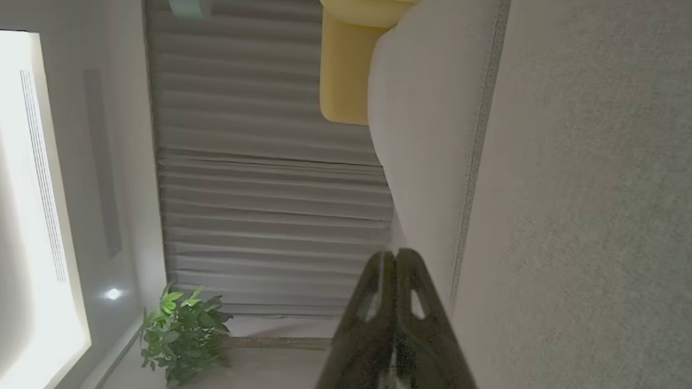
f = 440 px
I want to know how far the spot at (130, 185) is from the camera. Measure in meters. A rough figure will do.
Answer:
3.80 meters
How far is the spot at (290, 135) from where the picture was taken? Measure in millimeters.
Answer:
3758 millimeters
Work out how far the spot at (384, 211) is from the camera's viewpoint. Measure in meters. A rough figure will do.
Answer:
3.91 meters
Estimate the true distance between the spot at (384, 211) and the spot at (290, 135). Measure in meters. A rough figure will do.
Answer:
1.04 meters
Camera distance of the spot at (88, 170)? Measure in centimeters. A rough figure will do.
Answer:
340 centimeters
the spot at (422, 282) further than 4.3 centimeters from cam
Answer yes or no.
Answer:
Yes
